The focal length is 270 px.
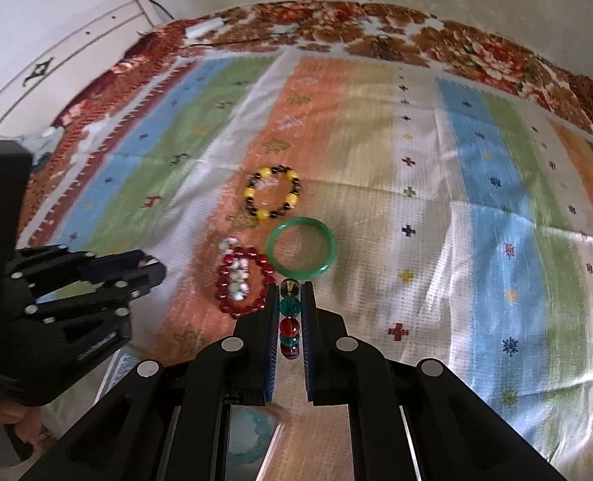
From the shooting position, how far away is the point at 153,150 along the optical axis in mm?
406

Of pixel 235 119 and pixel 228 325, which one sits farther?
pixel 235 119

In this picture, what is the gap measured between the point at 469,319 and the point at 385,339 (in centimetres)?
9.4

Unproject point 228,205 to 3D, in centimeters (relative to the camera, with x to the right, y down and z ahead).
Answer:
(-8.5, -4.4, 33.1)

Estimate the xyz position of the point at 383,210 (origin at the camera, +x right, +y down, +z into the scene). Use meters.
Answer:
(0.103, -0.035, 0.308)

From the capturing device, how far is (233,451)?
0.18 metres

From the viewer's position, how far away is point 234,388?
6.8 cm

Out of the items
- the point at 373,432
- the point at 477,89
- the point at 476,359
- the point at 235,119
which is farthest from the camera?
the point at 477,89

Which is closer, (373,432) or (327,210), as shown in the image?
(373,432)

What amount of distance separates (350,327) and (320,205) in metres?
0.15

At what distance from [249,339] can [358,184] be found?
0.28m

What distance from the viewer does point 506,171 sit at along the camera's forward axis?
0.33 meters

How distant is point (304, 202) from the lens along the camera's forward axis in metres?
0.33

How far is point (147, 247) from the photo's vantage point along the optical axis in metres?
0.30

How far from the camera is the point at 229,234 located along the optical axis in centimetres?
30.9

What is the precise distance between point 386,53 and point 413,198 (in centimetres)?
50.6

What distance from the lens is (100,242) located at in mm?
312
